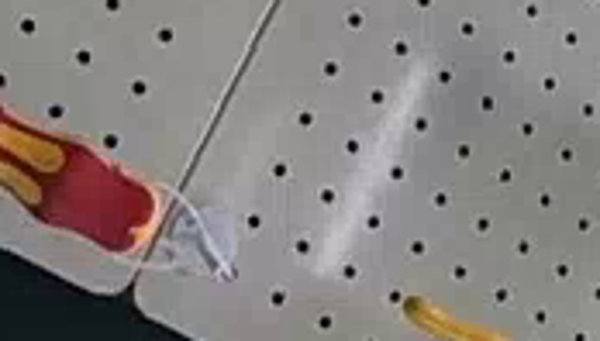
the screwdriver at pixel column 101, row 194-to-pixel column 567, row 204 depth gap ... 20 cm
